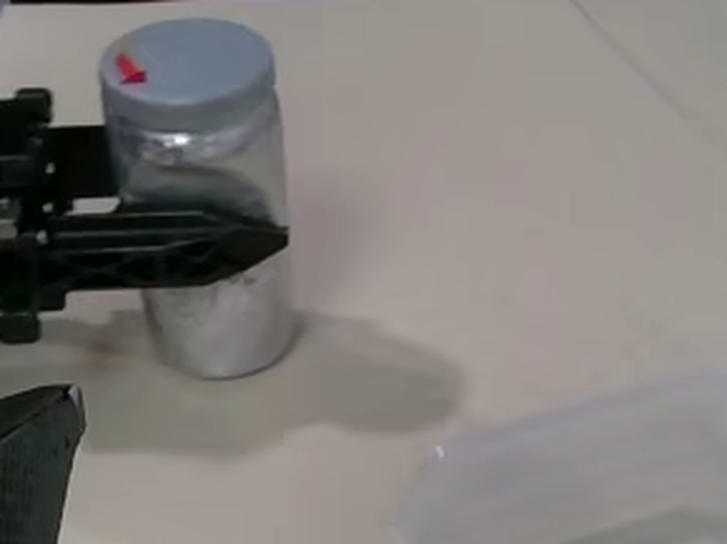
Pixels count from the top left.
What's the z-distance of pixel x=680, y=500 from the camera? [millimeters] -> 293
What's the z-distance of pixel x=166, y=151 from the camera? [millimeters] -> 284
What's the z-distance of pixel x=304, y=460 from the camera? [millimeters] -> 307
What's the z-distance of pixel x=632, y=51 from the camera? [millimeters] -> 611
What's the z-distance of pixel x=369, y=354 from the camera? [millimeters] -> 352
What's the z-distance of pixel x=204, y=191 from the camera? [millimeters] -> 293
